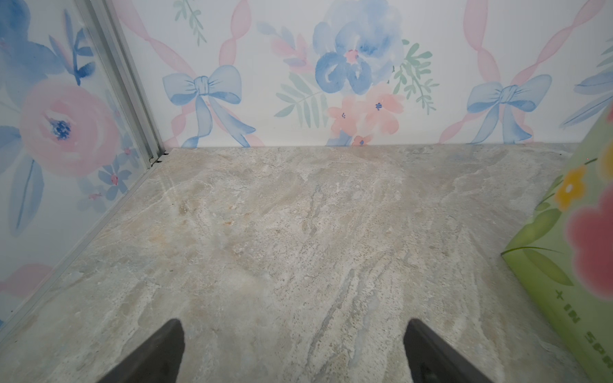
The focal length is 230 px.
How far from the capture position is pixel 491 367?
0.171 m

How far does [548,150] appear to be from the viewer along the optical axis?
44.3cm

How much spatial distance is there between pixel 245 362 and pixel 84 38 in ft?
1.538

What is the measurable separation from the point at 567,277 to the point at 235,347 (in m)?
0.253

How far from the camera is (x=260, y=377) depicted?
16.1 cm

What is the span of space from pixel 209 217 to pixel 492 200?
15.08 inches

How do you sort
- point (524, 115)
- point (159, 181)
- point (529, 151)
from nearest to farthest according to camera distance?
point (159, 181), point (529, 151), point (524, 115)

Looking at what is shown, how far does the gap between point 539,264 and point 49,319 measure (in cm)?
42.0

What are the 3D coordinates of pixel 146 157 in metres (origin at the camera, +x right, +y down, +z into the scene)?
(-0.322, -0.064, 0.450)

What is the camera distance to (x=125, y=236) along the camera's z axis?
0.862 ft

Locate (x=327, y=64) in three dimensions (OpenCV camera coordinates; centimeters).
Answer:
(3.6, -20.7, 41.4)

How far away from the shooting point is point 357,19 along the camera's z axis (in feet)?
1.256

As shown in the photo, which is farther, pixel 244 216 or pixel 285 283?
pixel 244 216

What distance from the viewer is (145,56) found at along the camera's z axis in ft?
1.281

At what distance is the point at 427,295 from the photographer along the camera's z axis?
0.706 ft

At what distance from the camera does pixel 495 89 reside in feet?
1.477

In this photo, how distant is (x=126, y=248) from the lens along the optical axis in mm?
249

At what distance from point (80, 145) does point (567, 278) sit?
0.555 meters

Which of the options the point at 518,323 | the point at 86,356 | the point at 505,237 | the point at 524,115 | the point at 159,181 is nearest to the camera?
the point at 86,356

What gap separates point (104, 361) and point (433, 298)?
0.904ft

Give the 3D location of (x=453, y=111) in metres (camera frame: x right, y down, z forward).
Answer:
(0.287, -0.145, 0.468)

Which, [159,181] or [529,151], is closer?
[159,181]

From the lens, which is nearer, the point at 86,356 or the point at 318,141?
the point at 86,356
